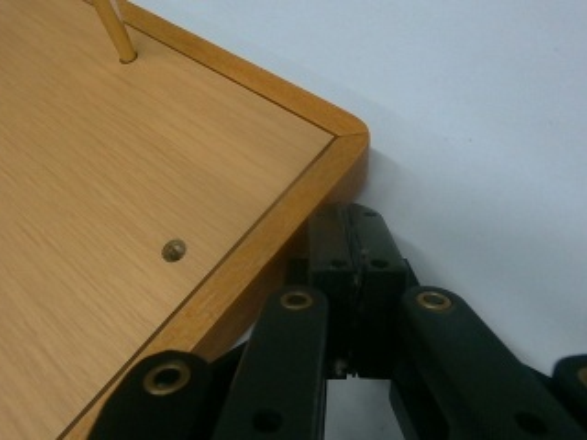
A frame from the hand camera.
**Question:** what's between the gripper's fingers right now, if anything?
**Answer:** it doesn't seem to be holding anything, though its fingers are right by the edge of the wooden board.

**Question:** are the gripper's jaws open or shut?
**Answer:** shut, or very nearly

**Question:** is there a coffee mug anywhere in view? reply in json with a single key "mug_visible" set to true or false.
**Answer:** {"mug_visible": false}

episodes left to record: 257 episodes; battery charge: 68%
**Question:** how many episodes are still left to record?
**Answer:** 257 episodes

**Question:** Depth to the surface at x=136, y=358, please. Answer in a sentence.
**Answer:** The surface at x=136, y=358 appears at a camera distance of 86 millimeters.

